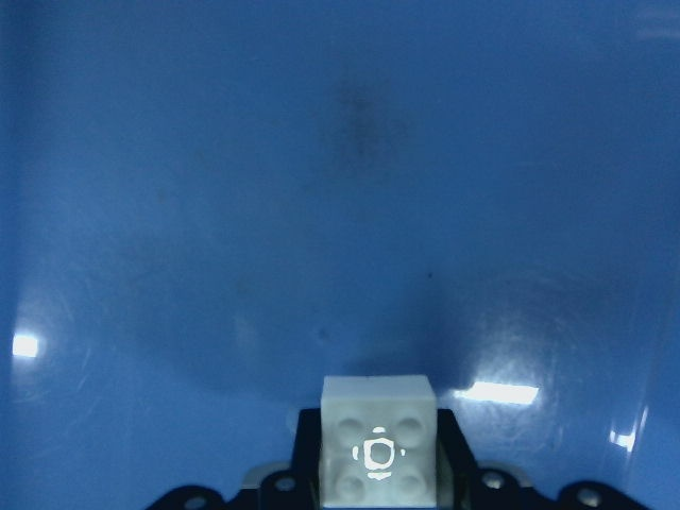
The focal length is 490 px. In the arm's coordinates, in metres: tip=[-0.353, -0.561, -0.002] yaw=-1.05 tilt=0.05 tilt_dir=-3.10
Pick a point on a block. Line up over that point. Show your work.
Block: pixel (378, 420)
Where the gripper would land: (380, 433)
Gap right in the picture ≈ -0.002 m
Gap up in the picture ≈ 0.015 m
Picture right, in the arm's axes = (cos(yaw), sin(yaw)) = (cos(-1.05), sin(-1.05)) = (0.498, -0.867)
Picture up, in the arm's axes = (-sin(yaw), cos(yaw)) = (0.867, 0.498)
Move = gap right * picture right + gap up * picture up = -0.002 * (0.498, -0.867) + 0.015 * (0.867, 0.498) = (0.012, 0.009) m
New position = tip + move = (-0.353, -0.561) + (0.012, 0.009) = (-0.341, -0.552) m
Distance to move = sqrt(0.012^2 + 0.009^2) = 0.015 m
Lined up to begin with (within 0.02 m)? 0.015 < 0.02, so yes
